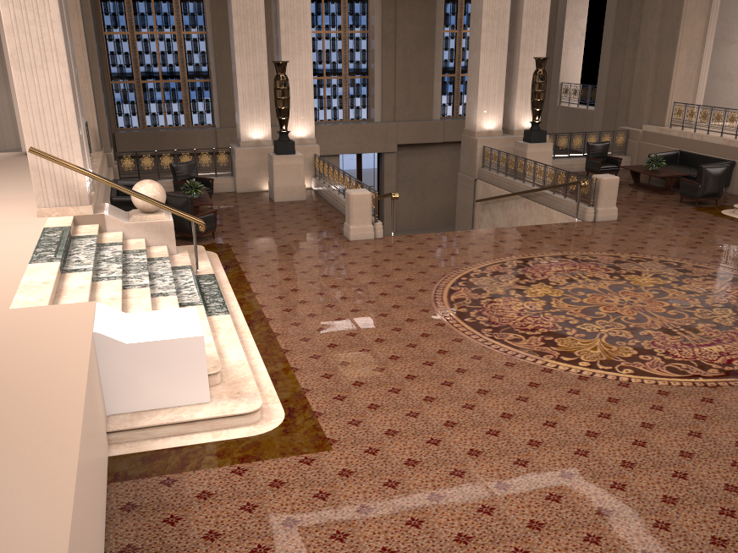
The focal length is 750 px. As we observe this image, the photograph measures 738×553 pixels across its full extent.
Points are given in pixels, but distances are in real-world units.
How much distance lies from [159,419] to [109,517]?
1271 millimetres

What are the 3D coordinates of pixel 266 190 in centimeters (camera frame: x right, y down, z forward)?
(-238, -196, 1761)

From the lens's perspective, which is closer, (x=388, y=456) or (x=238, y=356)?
(x=388, y=456)

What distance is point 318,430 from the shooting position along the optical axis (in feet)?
21.7

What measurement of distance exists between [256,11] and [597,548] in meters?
14.6

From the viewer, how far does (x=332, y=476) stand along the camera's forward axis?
19.2 ft

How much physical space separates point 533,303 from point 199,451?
5316 millimetres

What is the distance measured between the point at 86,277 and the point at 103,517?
373cm

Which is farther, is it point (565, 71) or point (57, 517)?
point (565, 71)

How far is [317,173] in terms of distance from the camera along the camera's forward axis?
703 inches

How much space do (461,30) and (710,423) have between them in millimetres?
21237

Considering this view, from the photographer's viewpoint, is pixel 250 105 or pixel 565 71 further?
pixel 565 71

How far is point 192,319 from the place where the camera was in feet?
23.1

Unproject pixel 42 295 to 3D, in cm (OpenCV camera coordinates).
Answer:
(-317, 19, 725)

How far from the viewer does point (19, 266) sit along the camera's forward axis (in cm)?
820

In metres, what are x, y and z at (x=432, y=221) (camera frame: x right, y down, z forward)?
(2.27, -1.91, 27.06)

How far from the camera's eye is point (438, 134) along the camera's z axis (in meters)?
25.5

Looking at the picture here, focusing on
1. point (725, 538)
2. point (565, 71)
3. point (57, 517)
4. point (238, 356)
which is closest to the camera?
point (57, 517)

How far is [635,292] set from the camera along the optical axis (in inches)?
409

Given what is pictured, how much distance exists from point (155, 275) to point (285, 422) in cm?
378

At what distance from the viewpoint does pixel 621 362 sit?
8097 millimetres

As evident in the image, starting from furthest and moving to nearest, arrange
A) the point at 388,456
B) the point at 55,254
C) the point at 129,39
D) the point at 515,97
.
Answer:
1. the point at 129,39
2. the point at 515,97
3. the point at 55,254
4. the point at 388,456

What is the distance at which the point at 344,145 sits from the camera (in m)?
24.7
